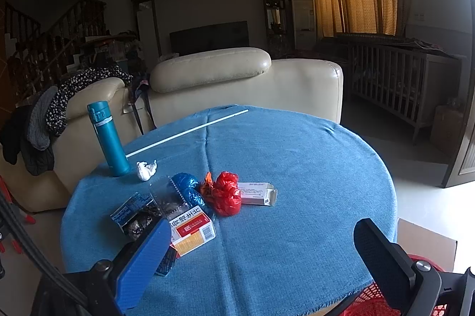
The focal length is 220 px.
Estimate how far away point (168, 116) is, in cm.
90.0
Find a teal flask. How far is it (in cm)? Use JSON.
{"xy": [109, 139], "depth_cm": 50.0}
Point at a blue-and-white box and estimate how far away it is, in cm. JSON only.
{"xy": [126, 213], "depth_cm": 34.0}
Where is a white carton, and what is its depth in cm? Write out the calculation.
Position in the image: (257, 193)
Edges: (257, 182), (257, 205)
Apparent size = 205 - 182 = 23 px
Real size: about 4.8 cm
Depth = focal length * real size / apparent size = 220 * 4.8 / 23 = 45.9 cm
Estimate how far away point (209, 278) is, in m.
0.29
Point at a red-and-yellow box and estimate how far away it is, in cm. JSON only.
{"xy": [193, 232], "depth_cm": 32.8}
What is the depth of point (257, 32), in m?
4.30
